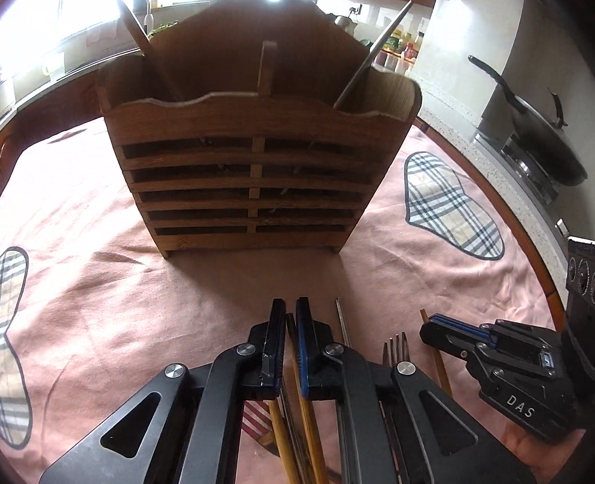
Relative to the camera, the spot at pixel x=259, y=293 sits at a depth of 15 cm.
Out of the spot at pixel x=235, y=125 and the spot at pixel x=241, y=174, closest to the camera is the spot at pixel x=235, y=125.
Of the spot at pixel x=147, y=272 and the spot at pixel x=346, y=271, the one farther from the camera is the spot at pixel x=346, y=271.
